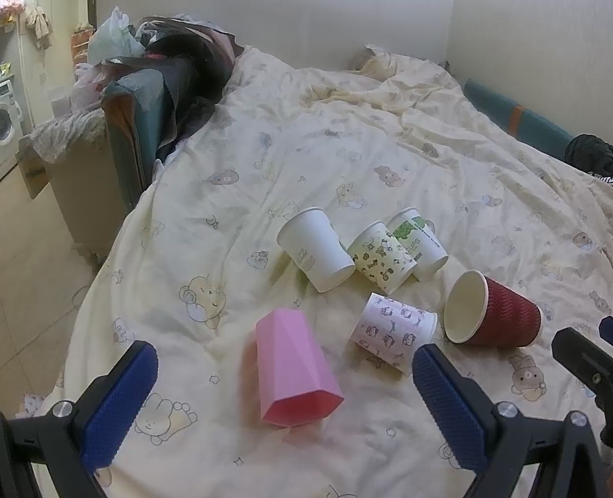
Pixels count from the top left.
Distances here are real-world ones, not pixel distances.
Question: What is the Euclidean distance between the spot at [308, 52] and the spot at [457, 392]? Tell me briefly.
Answer: Estimated: 1692 millimetres.

Question: Tell me the distance from the camera to the spot at [405, 286]. Tell me briefly.
Answer: 373 millimetres from the camera.

Question: i need the depth for the spot at [493, 72]
Tell me briefly.
Answer: It's 1176 millimetres away.

Question: Which is nearest the camera out of the spot at [308, 52] and the spot at [457, 392]? Tell me briefly.
Answer: Looks like the spot at [457, 392].

Question: Please tell me the depth of the spot at [332, 21] as seen from the camera. Tell me briefly.
Answer: Around 1273 millimetres.

Question: Work out how far the spot at [373, 435] is from the spot at [502, 265]. Tell me briefly.
Answer: Looks like 358 millimetres.

Question: I need the actual distance from the spot at [405, 286] to the spot at [493, 72], not the on-screen one. Tell me briefly.
Answer: 1559 millimetres

